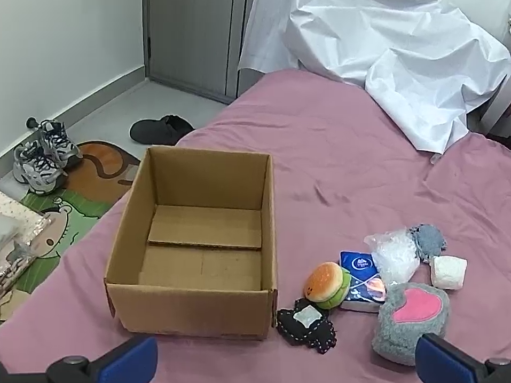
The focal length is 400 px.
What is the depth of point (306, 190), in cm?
55.6
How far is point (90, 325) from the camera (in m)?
0.385
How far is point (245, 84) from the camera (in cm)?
150.0
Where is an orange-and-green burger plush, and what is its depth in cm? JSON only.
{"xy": [326, 286], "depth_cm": 41.3}
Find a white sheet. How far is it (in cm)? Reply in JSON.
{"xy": [338, 7], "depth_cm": 81.7}
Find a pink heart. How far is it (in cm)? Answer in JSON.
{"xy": [421, 305], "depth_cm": 37.2}
